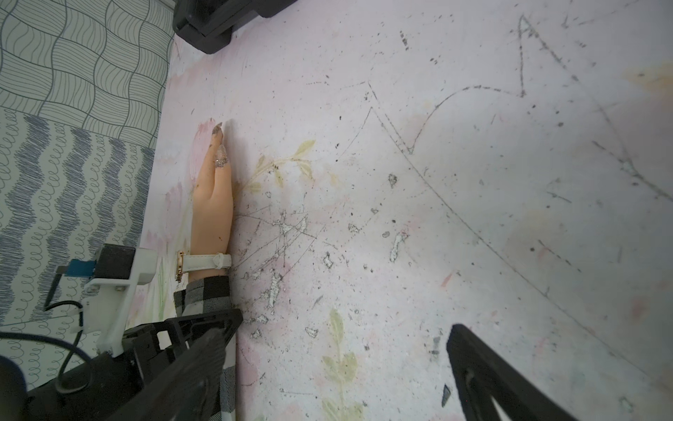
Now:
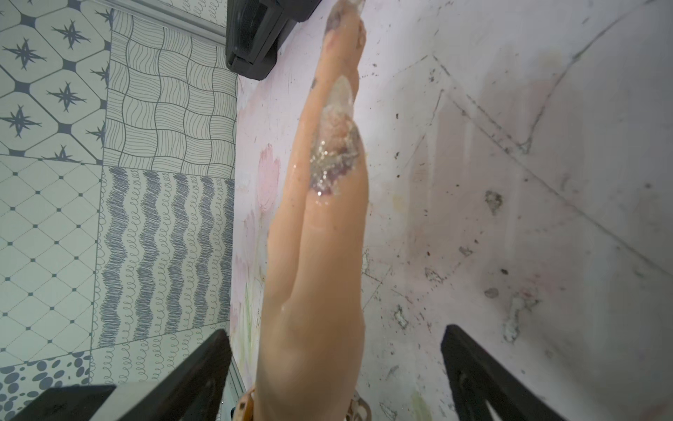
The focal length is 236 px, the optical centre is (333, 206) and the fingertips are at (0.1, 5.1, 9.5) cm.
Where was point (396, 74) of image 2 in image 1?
[342, 88]
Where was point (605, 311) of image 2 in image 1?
[434, 236]
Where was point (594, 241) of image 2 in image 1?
[434, 202]
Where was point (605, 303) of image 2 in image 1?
[435, 232]
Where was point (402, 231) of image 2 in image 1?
[335, 199]
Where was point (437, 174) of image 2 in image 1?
[363, 161]
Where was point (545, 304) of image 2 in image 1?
[411, 237]
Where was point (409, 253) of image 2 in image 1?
[338, 215]
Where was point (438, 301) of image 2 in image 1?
[355, 244]
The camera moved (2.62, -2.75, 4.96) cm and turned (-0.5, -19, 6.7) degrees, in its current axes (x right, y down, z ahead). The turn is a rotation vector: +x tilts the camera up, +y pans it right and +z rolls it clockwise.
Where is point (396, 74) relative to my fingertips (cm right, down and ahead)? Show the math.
In image 1: (342, 88)
Lens distortion: small, but non-square pixels can throw off triangulation
Depth by eye: about 16.5 cm
Right of the camera: about 4.4 cm
Down from the camera: about -8.6 cm
From the fingertips = (right, down, depth) - fingertips = (4.4, -8.6, 16.5) - (0.1, 5.1, 9.5) = (4.3, -13.7, 7.0) cm
Between the fingers? no
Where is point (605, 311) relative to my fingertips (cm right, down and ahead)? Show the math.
In image 1: (434, 236)
Lens distortion: small
Without the rotation = (434, 236) rotated by (0.5, 19, -6.7) degrees = (550, 221)
Disparity in y = 221 - 311 = -90 px
Pixels from centre = 221 - 206 = 15 px
Depth = (focal length * move down - pixels from centre * move ahead) / disparity = (236 * (-2.75) - 15 * 4.96) / (-90) = (-649 - 74.4) / (-90) = -723.4 / (-90) = 8.0 cm
Right of the camera: about 9.3 cm
Down from the camera: about 3.3 cm
From the fingertips = (right, down, depth) - fingertips = (9.3, 3.3, 8.0) - (0.1, 5.1, 9.5) = (9.2, -1.8, -1.5) cm
Between the fingers? no
